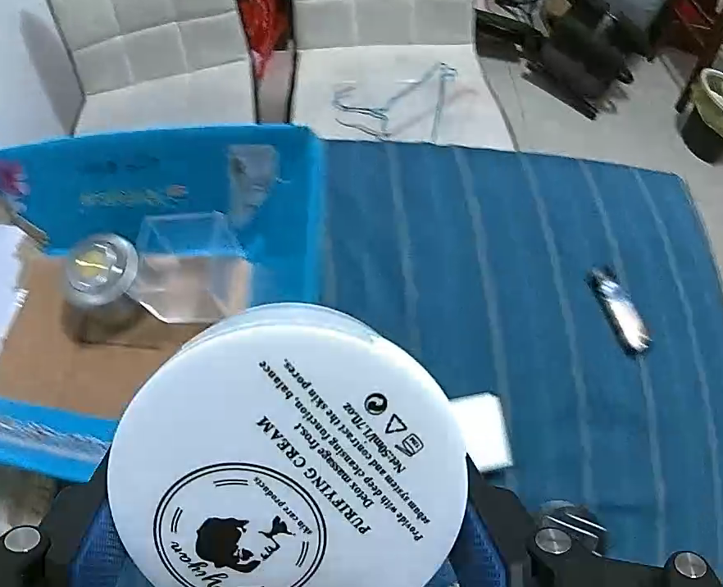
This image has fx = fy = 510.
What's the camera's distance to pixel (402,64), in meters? Maybe 0.908 m.
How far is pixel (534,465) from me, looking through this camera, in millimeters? It's 369 mm away.
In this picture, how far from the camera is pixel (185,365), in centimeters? It's 8.1 cm away.
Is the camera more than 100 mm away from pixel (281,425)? no
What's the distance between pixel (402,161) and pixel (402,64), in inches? Best guess: 20.4 in.
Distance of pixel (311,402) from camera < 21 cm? yes
